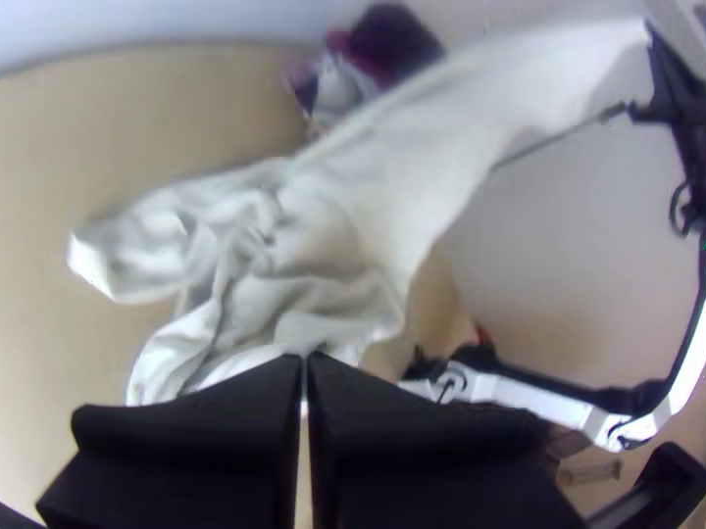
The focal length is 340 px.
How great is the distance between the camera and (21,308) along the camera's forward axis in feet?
0.652

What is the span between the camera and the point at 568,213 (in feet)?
3.452

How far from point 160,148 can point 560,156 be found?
1.192 m

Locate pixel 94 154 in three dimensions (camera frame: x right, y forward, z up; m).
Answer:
(-0.288, 0.288, 0.131)

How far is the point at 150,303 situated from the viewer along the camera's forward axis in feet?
0.978

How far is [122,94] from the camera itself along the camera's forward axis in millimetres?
326

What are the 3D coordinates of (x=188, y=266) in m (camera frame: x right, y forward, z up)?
(-0.171, 0.326, -0.002)

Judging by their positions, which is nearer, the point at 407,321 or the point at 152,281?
the point at 152,281

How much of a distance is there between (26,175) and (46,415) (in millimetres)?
253

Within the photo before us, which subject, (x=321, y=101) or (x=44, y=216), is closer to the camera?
(x=44, y=216)

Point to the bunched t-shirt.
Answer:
[297,245]

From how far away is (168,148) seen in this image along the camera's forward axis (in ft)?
1.175

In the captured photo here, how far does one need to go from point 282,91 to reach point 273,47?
0.132 metres

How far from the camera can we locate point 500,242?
1.283 meters

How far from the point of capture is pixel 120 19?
0.351m

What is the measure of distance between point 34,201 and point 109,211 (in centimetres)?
9.1

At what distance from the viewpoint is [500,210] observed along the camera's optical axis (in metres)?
1.229

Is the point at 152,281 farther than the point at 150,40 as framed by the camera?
No
